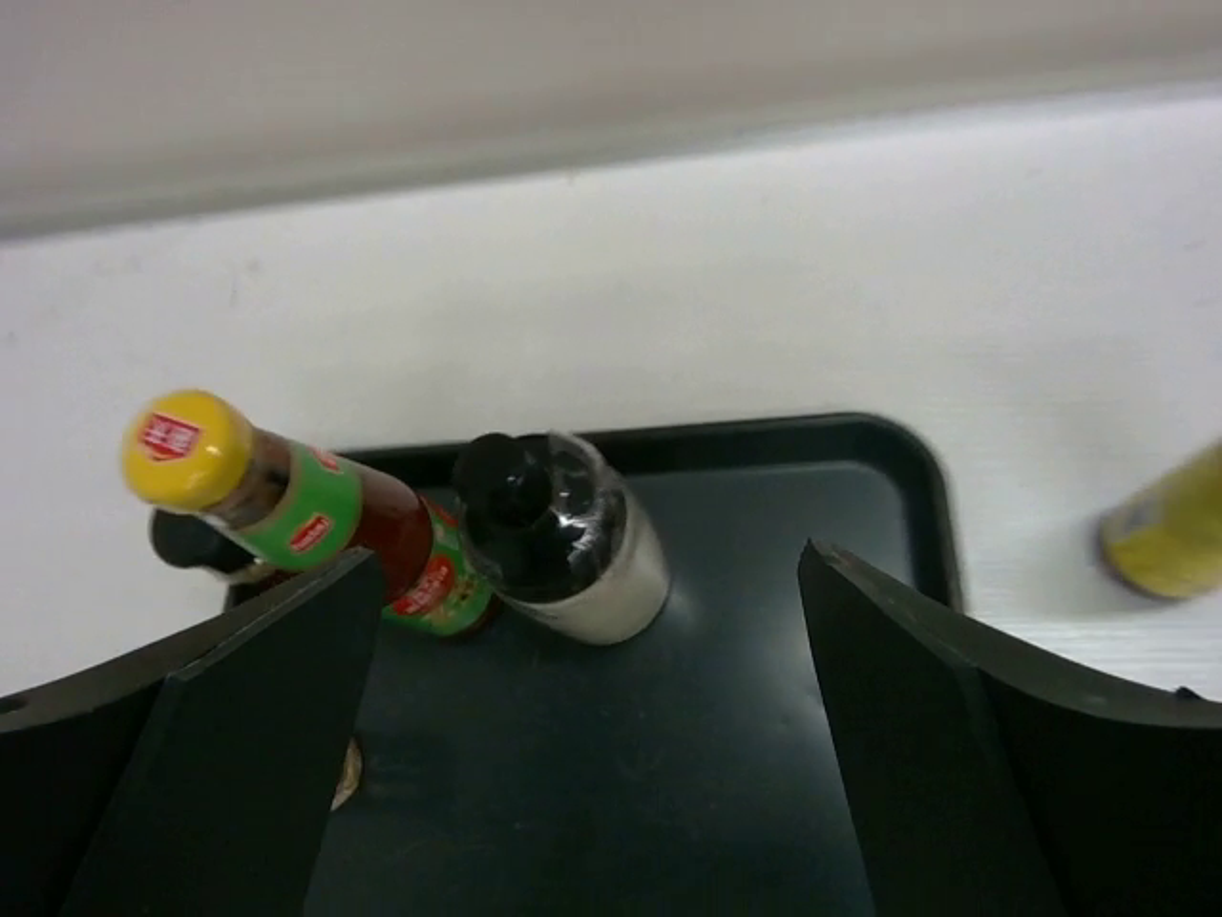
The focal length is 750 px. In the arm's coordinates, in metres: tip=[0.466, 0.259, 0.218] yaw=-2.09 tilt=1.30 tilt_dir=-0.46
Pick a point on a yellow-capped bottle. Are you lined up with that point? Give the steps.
Yellow-capped bottle: pixel (1159, 539)
Where the gripper would land if lowered vertically: (707, 689)
Gap right in the picture ~ 0.170 m
Gap up in the picture ~ 0.039 m
Picture right, in the arm's axes = (cos(yaw), sin(yaw)) = (cos(-2.09), sin(-2.09)) = (-0.496, -0.868)
Picture up, in the arm's axes = (-sin(yaw), cos(yaw)) = (0.868, -0.496)
Move = gap right * picture right + gap up * picture up = 0.170 * (-0.496, -0.868) + 0.039 * (0.868, -0.496) = (-0.050, -0.167) m
Goal = tip + move = (0.466, 0.259) + (-0.050, -0.167) = (0.416, 0.092) m
Distance to move = sqrt((-0.050)**2 + (-0.167)**2) = 0.174 m
Lined up (within 0.02 m)? 0.174 >= 0.02, so no
